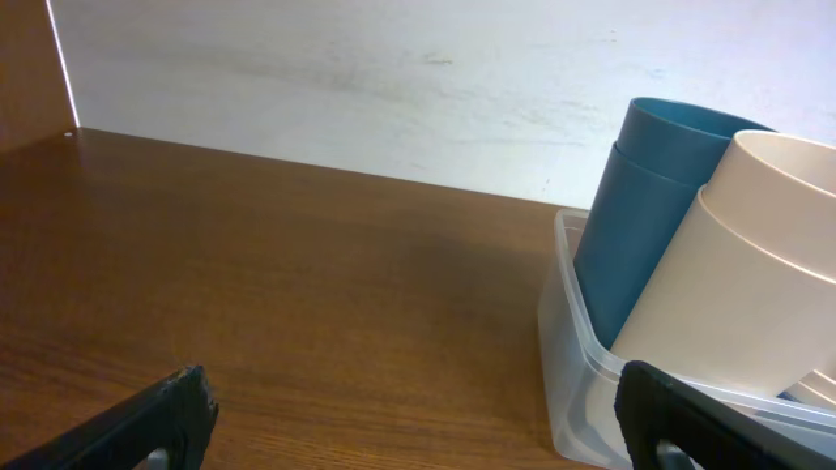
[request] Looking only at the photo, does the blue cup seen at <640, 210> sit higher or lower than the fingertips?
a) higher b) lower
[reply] a)
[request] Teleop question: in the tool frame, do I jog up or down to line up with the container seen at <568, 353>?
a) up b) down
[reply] b)
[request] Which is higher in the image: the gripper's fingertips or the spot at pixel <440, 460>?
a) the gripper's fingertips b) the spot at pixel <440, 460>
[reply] a)
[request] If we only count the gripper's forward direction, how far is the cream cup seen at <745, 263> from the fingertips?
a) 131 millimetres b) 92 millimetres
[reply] b)
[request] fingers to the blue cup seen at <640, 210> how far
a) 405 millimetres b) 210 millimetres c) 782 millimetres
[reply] b)
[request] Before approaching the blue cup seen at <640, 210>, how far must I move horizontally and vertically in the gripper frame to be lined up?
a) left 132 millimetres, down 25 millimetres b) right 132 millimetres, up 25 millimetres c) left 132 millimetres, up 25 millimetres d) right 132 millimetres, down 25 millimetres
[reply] d)
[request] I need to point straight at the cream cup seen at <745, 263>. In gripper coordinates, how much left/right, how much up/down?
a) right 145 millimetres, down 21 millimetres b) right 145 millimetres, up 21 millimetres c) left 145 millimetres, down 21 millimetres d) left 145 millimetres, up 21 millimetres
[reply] a)
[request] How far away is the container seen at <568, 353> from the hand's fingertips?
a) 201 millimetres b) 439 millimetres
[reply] a)
